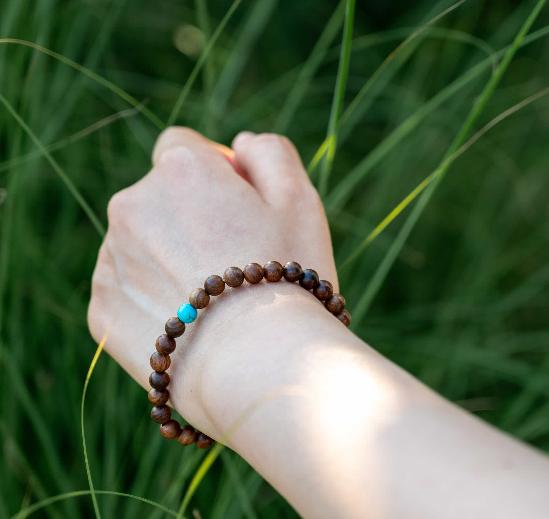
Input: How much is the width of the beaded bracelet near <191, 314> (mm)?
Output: 66
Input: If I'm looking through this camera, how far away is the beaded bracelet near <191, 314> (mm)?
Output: 247
